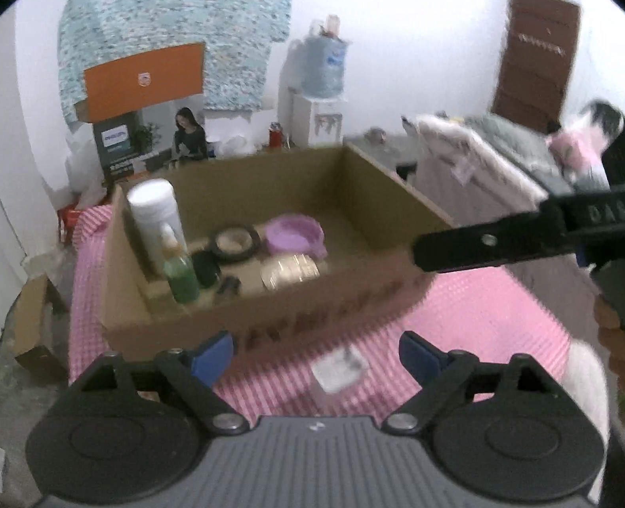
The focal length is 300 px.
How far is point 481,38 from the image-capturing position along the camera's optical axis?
5.941ft

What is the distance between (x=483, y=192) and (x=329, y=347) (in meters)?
0.622

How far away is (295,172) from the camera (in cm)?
39.1

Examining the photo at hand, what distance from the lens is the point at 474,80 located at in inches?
83.37

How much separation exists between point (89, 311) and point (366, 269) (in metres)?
0.319

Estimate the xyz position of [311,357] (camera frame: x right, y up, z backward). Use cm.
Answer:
(-0.1, -9.9, -27.3)

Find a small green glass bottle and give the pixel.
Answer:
[181, 279]

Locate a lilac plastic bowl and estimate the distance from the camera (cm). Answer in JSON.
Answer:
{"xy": [294, 233], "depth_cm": 38.9}

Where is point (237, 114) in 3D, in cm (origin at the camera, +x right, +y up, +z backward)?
(-45.8, 85.3, -163.3)

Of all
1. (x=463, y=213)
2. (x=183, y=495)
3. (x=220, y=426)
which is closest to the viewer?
(x=183, y=495)

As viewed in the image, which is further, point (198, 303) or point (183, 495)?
point (198, 303)

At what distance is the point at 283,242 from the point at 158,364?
29.8 centimetres

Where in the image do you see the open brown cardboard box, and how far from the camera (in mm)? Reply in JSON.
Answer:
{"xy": [274, 313], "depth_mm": 212}

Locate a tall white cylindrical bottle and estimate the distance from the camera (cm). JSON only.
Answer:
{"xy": [153, 218], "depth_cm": 27.5}

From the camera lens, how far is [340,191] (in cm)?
44.1

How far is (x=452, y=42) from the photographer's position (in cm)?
178.3

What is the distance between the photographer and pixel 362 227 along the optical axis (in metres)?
0.418

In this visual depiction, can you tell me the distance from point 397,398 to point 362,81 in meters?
2.063

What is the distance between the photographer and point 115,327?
0.491ft

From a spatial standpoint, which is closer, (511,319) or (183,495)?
(183,495)

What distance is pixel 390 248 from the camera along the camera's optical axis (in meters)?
0.370

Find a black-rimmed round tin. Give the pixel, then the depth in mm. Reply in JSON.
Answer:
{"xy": [236, 242], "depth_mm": 373}

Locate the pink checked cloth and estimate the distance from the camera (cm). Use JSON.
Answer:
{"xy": [492, 313], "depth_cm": 33.2}
